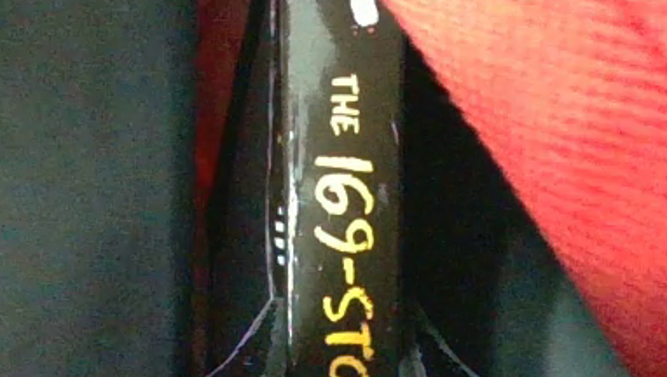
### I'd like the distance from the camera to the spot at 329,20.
10.4 centimeters.

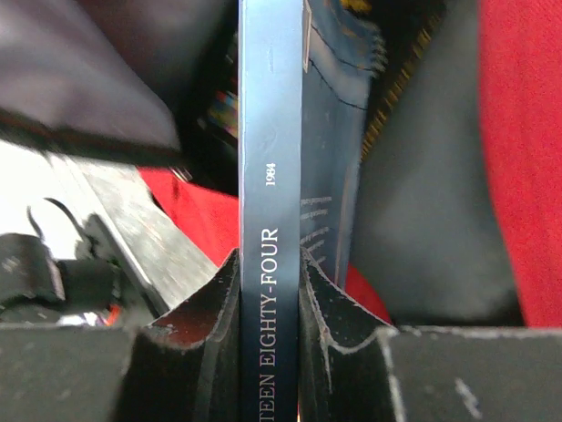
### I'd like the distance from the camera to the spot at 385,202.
25.0 centimeters.

